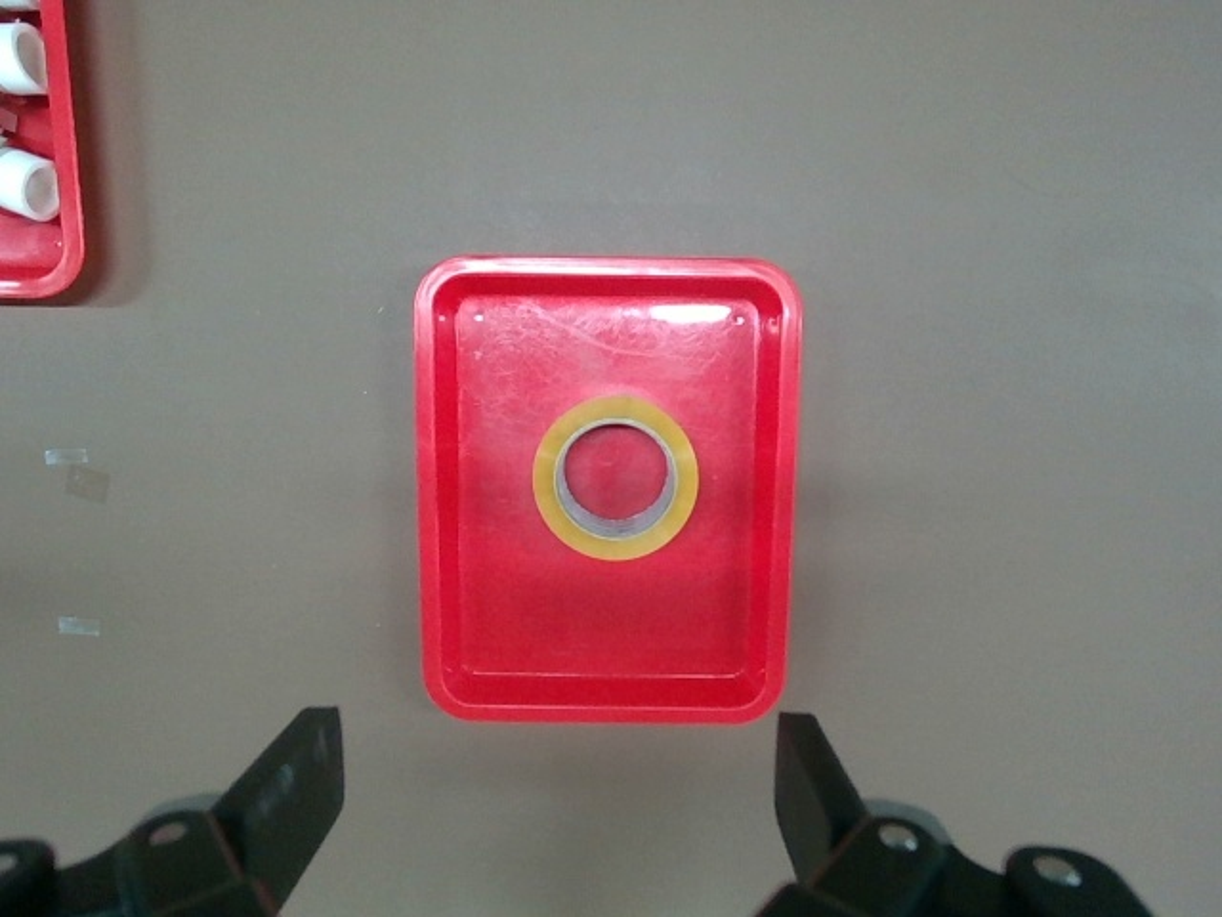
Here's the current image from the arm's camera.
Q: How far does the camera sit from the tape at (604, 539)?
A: Approx. 19.7 inches.
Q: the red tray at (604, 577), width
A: Approx. 10.3 inches.
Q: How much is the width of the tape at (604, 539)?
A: Approx. 4.4 inches.
